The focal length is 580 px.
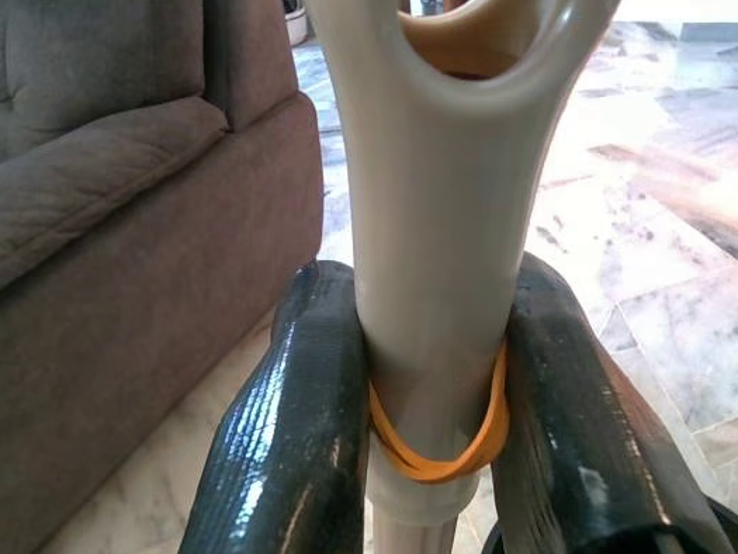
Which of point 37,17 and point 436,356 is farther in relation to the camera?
point 37,17

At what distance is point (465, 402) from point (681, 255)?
1.350m

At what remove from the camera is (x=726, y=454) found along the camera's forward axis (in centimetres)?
88.2

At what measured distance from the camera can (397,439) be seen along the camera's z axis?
79 millimetres

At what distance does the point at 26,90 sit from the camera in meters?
0.909

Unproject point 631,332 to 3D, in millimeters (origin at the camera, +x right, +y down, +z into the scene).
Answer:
(503, 106, 1096)

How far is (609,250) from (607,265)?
0.054 metres

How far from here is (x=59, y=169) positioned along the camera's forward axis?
29.98 inches

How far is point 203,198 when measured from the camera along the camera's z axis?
2.899ft

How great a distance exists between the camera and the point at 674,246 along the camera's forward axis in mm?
1278

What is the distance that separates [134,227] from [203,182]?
128 mm

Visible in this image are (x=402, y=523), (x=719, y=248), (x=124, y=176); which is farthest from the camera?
(x=719, y=248)

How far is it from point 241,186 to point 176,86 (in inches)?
7.08

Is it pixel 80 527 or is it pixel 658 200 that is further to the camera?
pixel 658 200

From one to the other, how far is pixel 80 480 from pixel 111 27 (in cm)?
65.2

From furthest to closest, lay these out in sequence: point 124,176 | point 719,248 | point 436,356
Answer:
point 719,248 > point 124,176 > point 436,356

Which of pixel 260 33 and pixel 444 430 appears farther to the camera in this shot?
pixel 260 33

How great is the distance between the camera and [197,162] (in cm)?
87.3

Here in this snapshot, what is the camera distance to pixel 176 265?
2.857 ft

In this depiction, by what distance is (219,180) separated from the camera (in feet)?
2.967

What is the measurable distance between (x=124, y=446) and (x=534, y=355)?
955 millimetres

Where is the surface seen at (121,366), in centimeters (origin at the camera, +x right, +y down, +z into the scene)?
(-35.5, 12.8, 84.0)

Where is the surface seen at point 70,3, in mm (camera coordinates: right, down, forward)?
(-434, -398, 828)
